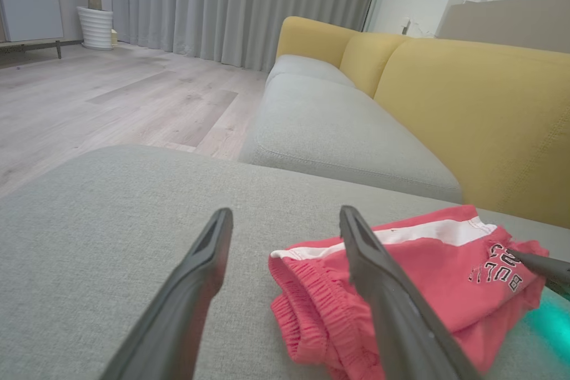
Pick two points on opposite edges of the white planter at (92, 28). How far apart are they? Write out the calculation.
True span ≈ 27.9 cm
Endpoints: (81, 28), (111, 28)
Apparent span = 111 − 81 = 30 px
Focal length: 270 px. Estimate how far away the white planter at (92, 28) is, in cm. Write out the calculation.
Depth = focal length × true span / apparent span = 270 × 27.9 / 30 = 251.1 cm
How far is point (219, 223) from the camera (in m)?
0.093
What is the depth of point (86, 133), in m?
1.177
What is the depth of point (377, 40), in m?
1.703
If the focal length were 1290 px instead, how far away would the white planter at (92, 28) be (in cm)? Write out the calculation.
Depth = focal length × true span / apparent span = 1290 × 27.9 / 30 = 1199.7 cm
